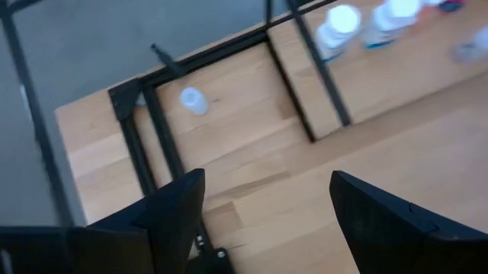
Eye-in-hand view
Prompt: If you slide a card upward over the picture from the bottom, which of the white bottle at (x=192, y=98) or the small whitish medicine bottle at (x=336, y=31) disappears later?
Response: The small whitish medicine bottle.

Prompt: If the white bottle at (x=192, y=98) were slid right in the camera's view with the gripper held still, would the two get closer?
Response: Yes.

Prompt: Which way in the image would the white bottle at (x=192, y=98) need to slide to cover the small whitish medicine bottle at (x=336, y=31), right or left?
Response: Right.

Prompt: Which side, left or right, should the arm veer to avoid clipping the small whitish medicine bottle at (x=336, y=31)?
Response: Left.

